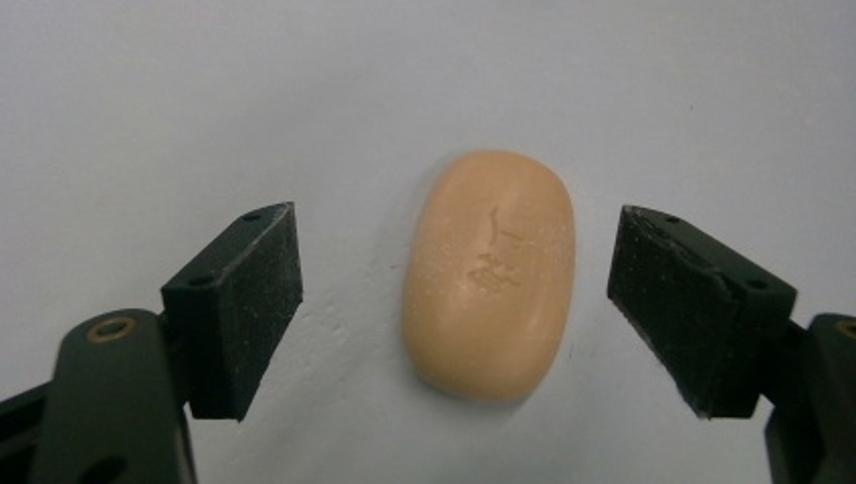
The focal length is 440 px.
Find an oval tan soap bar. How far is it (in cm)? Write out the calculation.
Pixel: (489, 281)
Opposite edges: (466, 396), (515, 154)
Size in the image = √((515 − 466)² + (396 − 154)²) = 247 px
Real size ≈ 8.7 cm
Depth = focal length × real size ÷ size in the image = 440 × 8.7 ÷ 247 = 15.5 cm
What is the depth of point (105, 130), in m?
0.18
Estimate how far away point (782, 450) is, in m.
0.07
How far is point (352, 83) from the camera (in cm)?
19.6
